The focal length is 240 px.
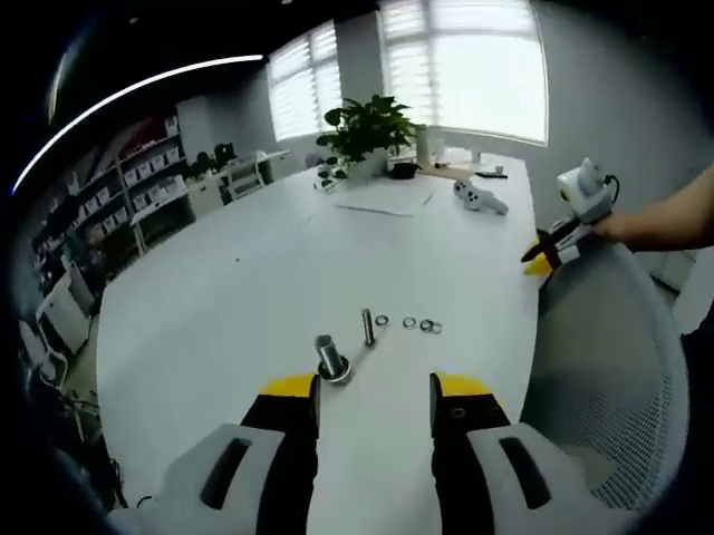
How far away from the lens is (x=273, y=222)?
25.40 inches

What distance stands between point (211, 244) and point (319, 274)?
16.82 inches

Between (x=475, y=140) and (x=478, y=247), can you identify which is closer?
(x=478, y=247)

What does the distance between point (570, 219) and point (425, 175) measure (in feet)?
2.423

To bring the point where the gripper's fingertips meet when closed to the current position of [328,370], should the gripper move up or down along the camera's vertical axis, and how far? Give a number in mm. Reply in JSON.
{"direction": "down", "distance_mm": 54}

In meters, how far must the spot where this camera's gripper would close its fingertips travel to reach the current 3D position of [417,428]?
0.134

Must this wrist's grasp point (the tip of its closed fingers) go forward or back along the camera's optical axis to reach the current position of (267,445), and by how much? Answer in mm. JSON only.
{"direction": "back", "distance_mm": 73}

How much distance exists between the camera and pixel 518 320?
28.2 cm

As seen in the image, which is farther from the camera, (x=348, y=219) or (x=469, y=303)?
(x=348, y=219)

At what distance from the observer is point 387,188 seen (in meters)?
0.785

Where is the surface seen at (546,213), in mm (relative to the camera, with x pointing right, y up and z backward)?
(1669, 549, -1740)

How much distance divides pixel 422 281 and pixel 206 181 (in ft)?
9.577

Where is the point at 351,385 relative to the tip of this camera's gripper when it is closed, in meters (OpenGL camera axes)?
(-0.018, -0.076, -0.116)

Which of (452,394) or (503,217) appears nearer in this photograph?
(452,394)

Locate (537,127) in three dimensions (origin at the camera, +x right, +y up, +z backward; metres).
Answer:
(1.480, 1.275, -1.407)

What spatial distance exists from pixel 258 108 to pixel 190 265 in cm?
464.4

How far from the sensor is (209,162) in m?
2.470

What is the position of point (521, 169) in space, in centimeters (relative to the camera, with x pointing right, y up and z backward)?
(87.6, 58.7, -107.2)

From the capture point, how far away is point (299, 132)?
3.283 metres

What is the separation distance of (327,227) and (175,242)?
25.21 inches

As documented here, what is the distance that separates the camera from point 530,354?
0.235m

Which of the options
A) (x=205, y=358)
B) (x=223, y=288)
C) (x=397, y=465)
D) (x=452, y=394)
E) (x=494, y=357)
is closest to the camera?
(x=452, y=394)

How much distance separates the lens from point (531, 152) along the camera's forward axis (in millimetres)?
1556

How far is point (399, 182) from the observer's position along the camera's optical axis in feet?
2.782

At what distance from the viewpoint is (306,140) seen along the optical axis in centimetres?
330.2

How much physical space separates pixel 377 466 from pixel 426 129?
129.5cm

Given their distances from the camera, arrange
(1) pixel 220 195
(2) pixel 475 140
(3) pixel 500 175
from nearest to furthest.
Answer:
(3) pixel 500 175 → (2) pixel 475 140 → (1) pixel 220 195
